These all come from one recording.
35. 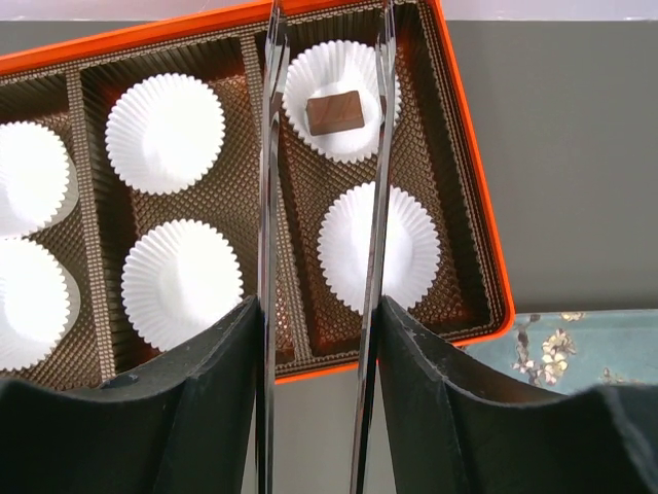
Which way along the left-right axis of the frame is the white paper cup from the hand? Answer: left
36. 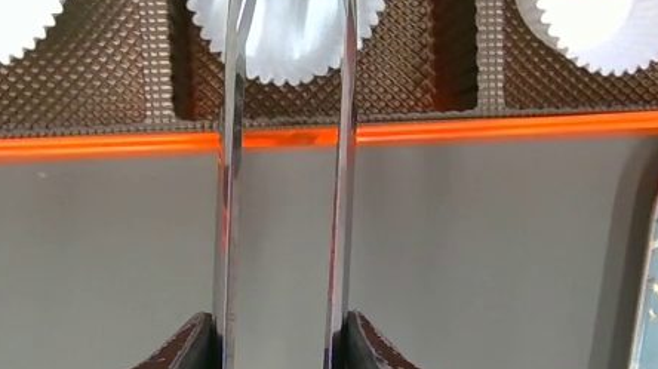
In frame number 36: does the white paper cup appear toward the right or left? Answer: right
